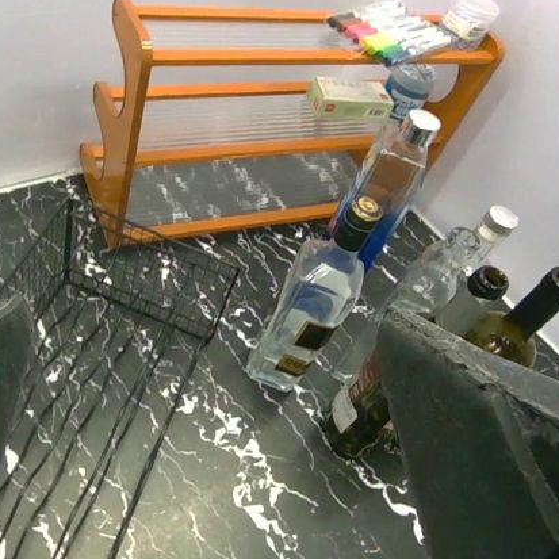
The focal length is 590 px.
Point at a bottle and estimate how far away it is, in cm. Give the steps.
Position in the image: (325, 278)
Edge pixels: (287, 276), (351, 308)
Size in the image = sqrt((351 - 287)^2 + (308 - 276)^2) = 72 px
Actual size ≈ 6.9 cm
Depth = focal length * actual size / size in the image = 590 * 6.9 / 72 = 56.5 cm
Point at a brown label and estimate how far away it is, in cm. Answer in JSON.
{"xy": [288, 366], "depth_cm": 65.6}
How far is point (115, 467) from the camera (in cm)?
59.1
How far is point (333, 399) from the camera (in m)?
0.663
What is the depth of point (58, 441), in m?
0.596
